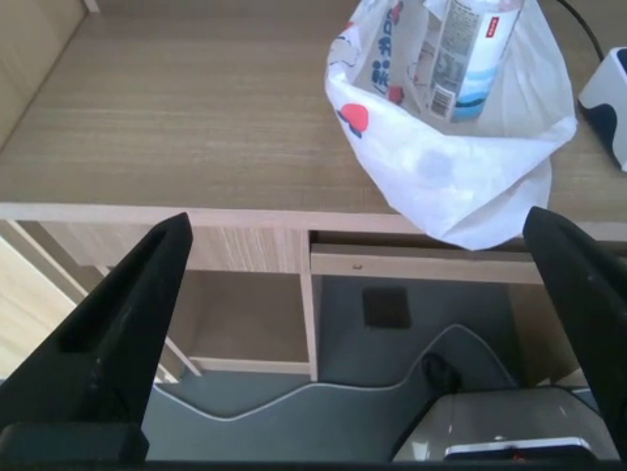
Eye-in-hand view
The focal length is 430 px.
nearest to cam (the spot at x=69, y=72|the spot at x=0, y=26) ... the spot at x=0, y=26
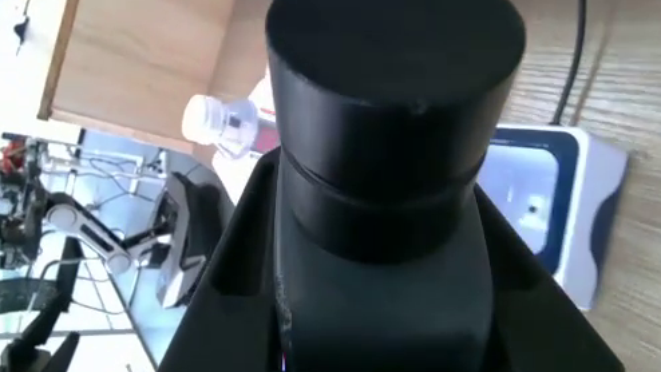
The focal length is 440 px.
nearest to cam (the spot at x=246, y=327|the spot at x=610, y=39) ... the spot at x=246, y=327
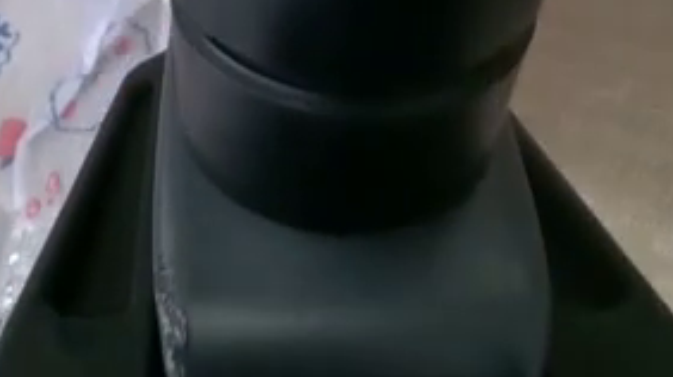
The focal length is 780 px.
nearest to cam (the spot at x=550, y=82|the spot at x=118, y=58) ... the spot at x=550, y=82
